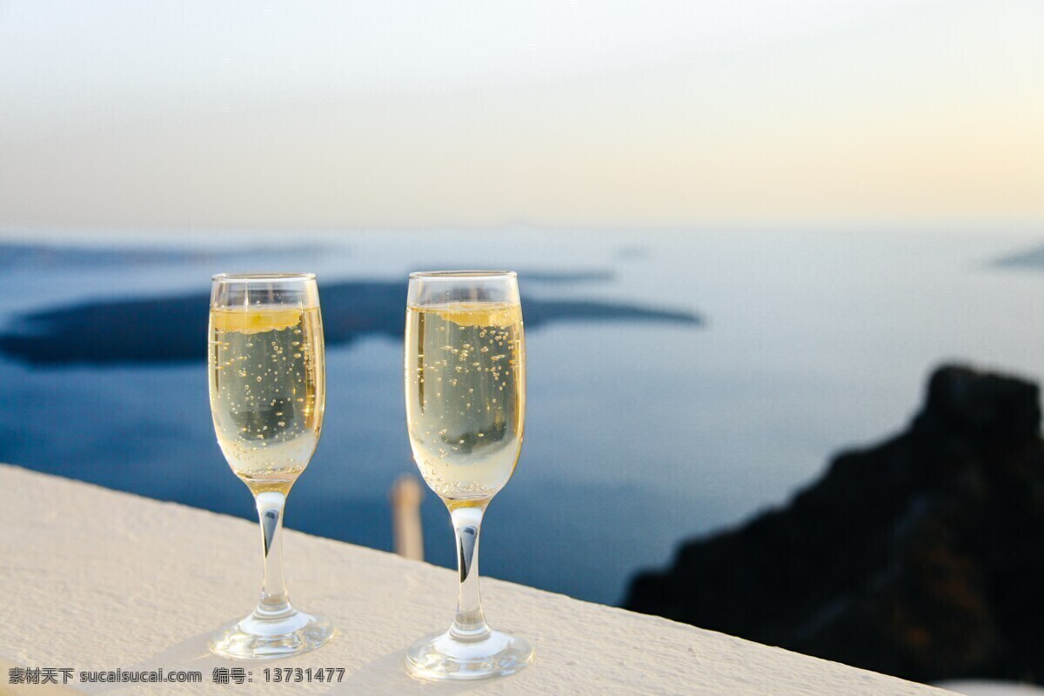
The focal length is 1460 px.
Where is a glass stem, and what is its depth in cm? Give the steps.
Location: (468, 575)
Edges: (466, 507), (470, 639)
Apparent size = √((470 − 466)² + (639 − 507)²) = 132 px
Physical size ≈ 6.3 cm
Distance from the camera = focal length × physical size / apparent size = 1460 × 6.3 / 132 = 69.7 cm
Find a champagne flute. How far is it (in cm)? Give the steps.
Location: (465, 440)
Edges: (465, 271), (468, 679)
Apparent size = √((468 − 465)² + (679 − 271)²) = 408 px
Physical size ≈ 19.3 cm
Distance from the camera = focal length × physical size / apparent size = 1460 × 19.3 / 408 = 69.1 cm
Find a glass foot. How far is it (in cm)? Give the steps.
Location: (468, 655)
Edges: (406, 659), (532, 652)
Apparent size = √((532 − 406)² + (659 − 652)²) = 126 px
Physical size ≈ 6.0 cm
Distance from the camera = focal length × physical size / apparent size = 1460 × 6.0 / 126 = 69.5 cm
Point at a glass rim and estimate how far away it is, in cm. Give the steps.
Location: (459, 275)
Edges: (409, 275), (517, 273)
Apparent size = √((517 − 409)² + (275 − 273)²) = 108 px
Physical size ≈ 5.1 cm
Distance from the camera = focal length × physical size / apparent size = 1460 × 5.1 / 108 = 68.9 cm
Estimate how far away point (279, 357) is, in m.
0.724
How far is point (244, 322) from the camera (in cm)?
72.8
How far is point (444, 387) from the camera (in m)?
0.687
